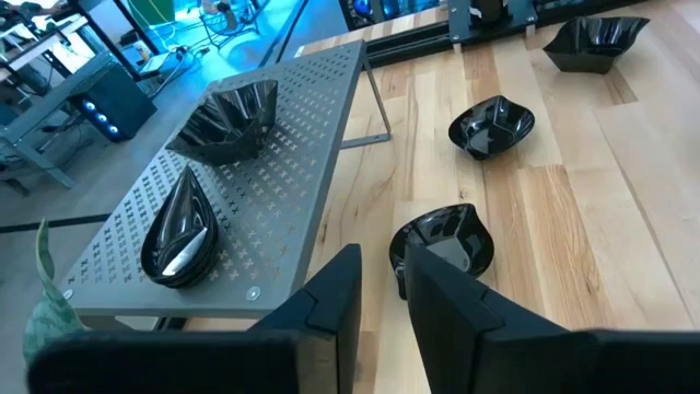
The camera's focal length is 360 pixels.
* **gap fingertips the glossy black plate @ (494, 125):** 13.4 in
